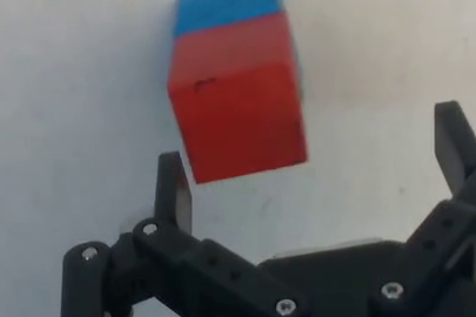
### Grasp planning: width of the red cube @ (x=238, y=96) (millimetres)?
Something like 51 millimetres.

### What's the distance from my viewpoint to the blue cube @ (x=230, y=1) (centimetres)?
About 33.0 centimetres.

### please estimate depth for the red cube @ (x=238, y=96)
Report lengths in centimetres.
Roughly 28.1 centimetres.

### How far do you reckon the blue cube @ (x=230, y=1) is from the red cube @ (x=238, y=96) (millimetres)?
Estimated: 73 millimetres.

